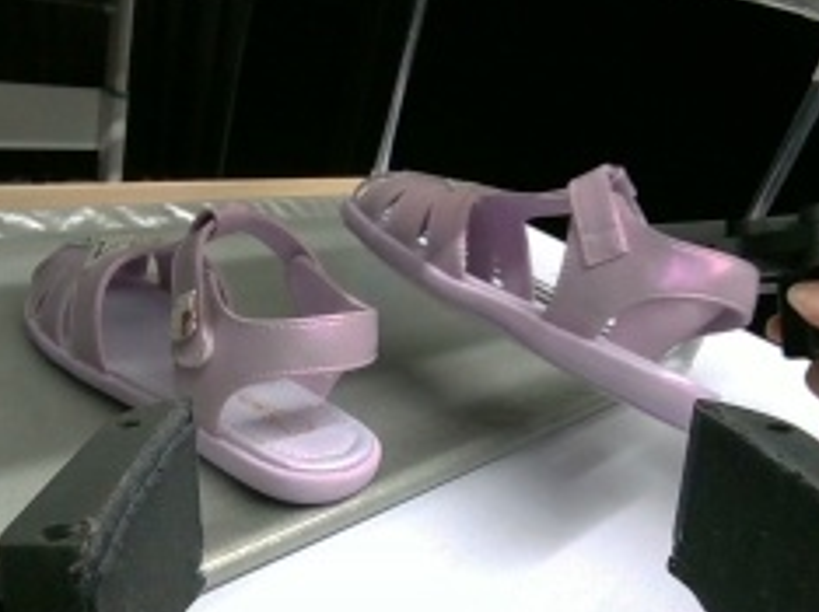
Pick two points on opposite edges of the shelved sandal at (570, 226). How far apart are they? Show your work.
Actual size ≈ 6.6 cm
Edge pixels: (509, 333), (605, 167)
Size in pixels = √((605 - 509)² + (333 - 167)²) = 192 px
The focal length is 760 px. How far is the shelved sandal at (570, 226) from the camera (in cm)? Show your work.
Depth = focal length · actual size / size in pixels = 760 · 6.6 / 192 = 26.1 cm
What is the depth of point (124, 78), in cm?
181.3
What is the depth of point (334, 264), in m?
0.446
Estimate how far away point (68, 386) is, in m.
0.282
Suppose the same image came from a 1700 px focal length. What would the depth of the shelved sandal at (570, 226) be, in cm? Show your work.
Depth = focal length · actual size / size in pixels = 1700 · 6.6 / 192 = 58.4 cm
